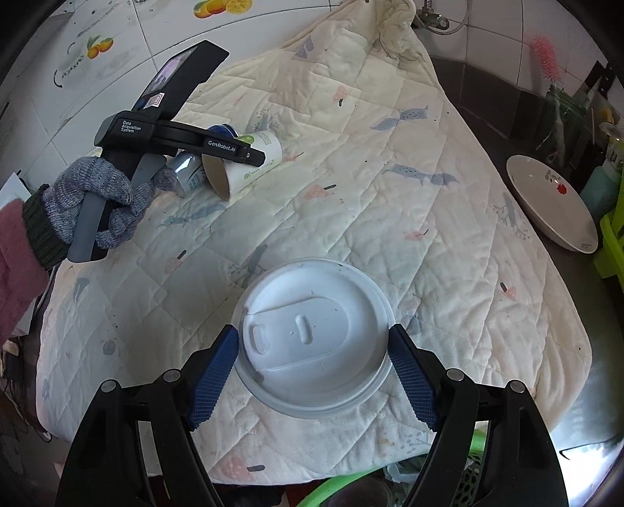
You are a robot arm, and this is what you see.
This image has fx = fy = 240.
Q1. From where this photo was taken, how far away is the point at (348, 425)? Use mm.
A1. 135 millimeters

Q2. Work out how far the point at (352, 408) is from the camera's viewpoint. Use mm.
A2. 100 millimeters

Q3. Give the depth of the point at (286, 463) relative to the camera. Use mm.
A3. 126 millimeters

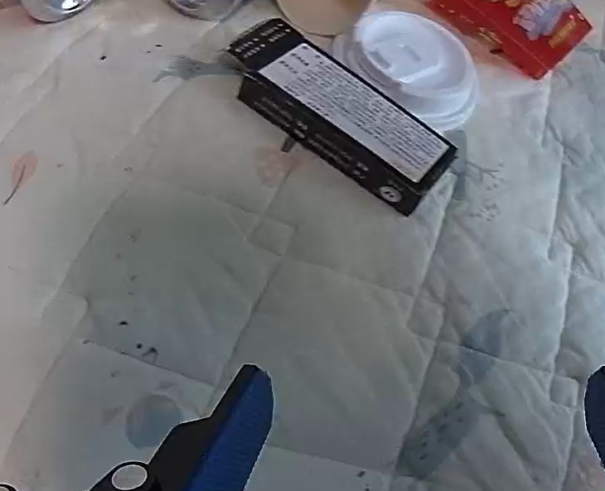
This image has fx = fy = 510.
Q4. From where this photo was taken, how far away is the point at (270, 210)? Use mm.
A4. 230 millimeters

Q5. Work out how far the point at (261, 51) is from the camera's viewpoint. Use mm.
A5. 251 millimeters

Q6. Give the depth of the point at (157, 488) relative to the camera. Use mm.
A6. 79 millimeters

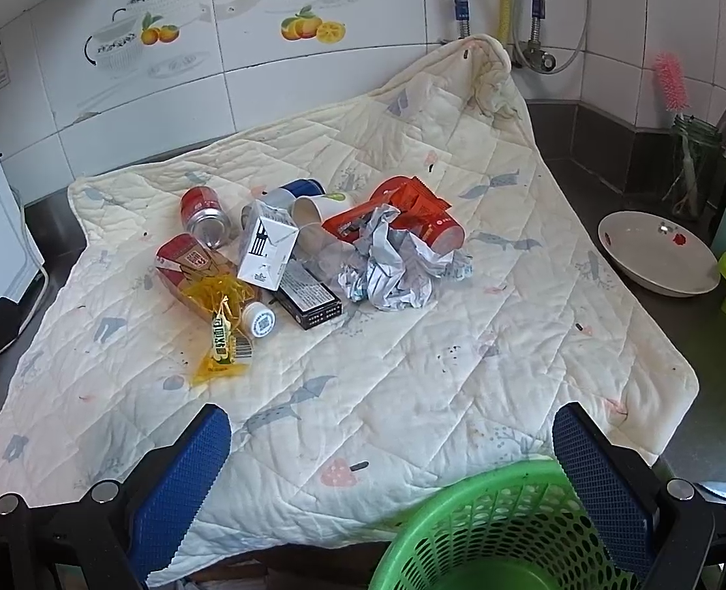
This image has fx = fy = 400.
Q7. From where this photo was taken, how far away is the point at (447, 32)? Use mm.
A7. 549 millimeters

Q8. Work out how far the point at (123, 307) is from the camera's viewpoint. Use mm.
A8. 462 millimeters

Q9. Give the depth of the point at (529, 568) relative to the camera. Use mm.
A9. 389 millimeters

